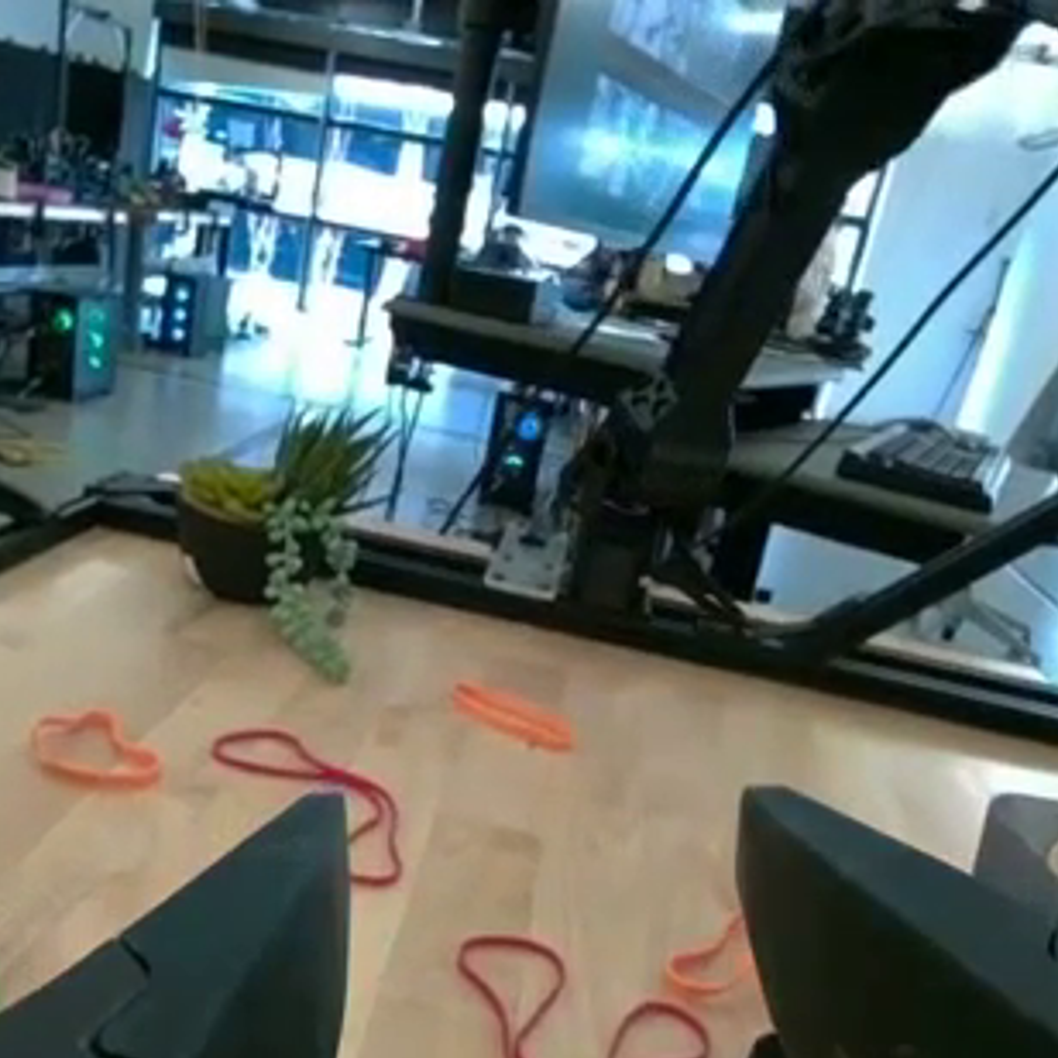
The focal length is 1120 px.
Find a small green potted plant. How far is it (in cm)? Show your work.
Location: (269, 547)
Edges: (178, 512), (354, 546)
Apparent size = √((354 - 178)² + (546 - 512)²) = 179 px
Real size ≈ 10.8 cm
Distance from the camera = focal length × real size / apparent size = 1120 × 10.8 / 179 = 67.6 cm
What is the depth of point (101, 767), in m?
0.48
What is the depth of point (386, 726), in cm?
57.0
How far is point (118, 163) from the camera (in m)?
4.70
